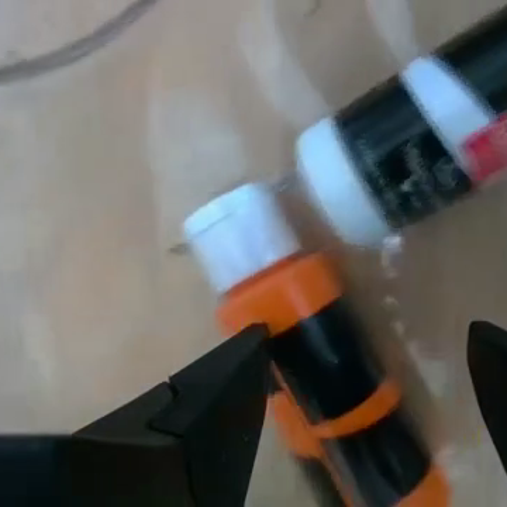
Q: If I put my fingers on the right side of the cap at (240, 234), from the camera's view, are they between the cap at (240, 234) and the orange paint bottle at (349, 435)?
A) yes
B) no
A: A)
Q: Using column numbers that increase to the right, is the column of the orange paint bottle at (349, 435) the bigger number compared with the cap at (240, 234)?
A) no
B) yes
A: B)
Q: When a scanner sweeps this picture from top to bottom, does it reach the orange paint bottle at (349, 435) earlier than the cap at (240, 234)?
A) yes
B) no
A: B)
